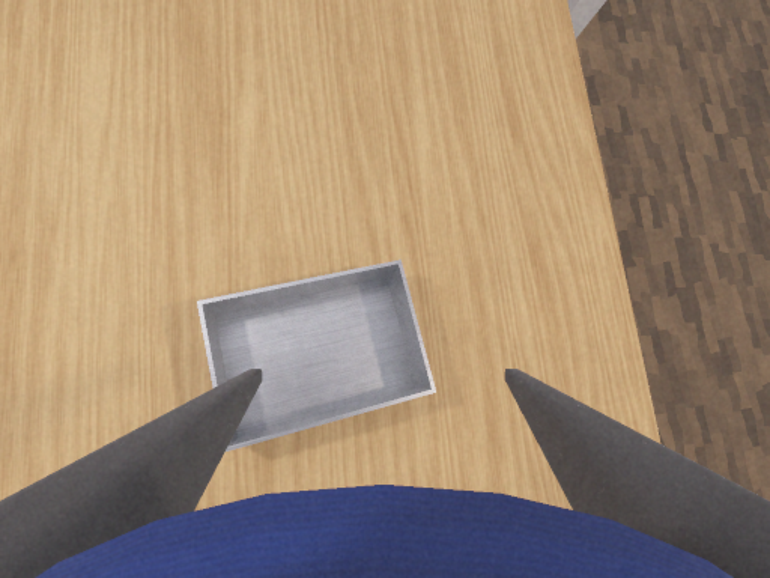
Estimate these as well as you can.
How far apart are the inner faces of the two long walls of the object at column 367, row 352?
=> About 100 mm
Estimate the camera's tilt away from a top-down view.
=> About 16°
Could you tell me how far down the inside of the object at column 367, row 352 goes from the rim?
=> About 49 mm
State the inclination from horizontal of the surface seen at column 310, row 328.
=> About 0°
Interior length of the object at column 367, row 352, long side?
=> About 149 mm
